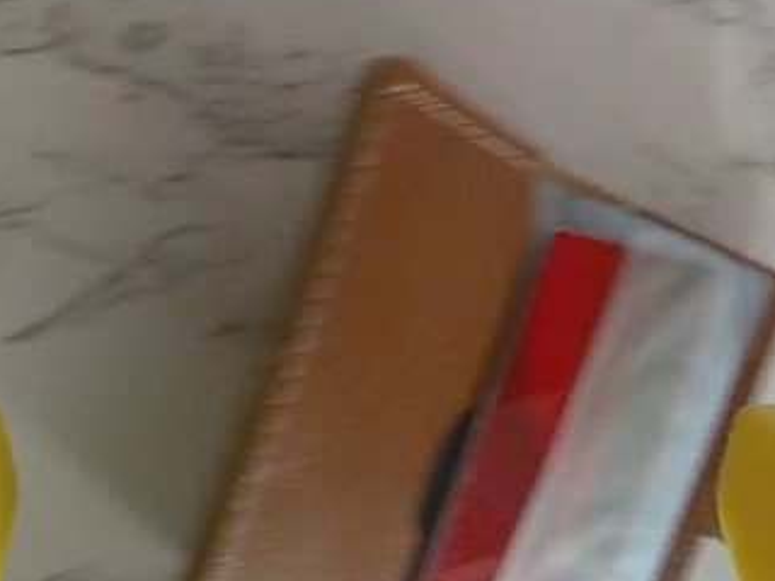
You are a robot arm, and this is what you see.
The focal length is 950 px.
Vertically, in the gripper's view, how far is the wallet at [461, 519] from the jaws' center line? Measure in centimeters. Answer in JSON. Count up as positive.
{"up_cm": -5.0}
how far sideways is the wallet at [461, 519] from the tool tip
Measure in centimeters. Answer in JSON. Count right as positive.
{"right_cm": 1.5}
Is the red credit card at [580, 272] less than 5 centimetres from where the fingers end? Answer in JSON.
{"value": false}
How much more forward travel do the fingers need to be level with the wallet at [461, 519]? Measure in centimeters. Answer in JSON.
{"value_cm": 3.4}
